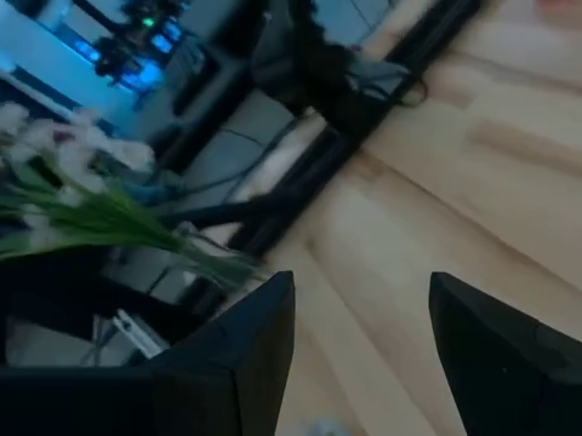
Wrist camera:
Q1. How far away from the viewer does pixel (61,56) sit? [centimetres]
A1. Roughly 438 cm.

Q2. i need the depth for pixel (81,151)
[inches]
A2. Roughly 12 in.

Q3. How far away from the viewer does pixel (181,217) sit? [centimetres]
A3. Roughly 46 cm.

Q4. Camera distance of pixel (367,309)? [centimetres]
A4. Roughly 36 cm.

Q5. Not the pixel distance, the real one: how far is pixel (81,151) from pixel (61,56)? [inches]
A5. Roughly 195 in.

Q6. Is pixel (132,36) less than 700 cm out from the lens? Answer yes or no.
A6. Yes.

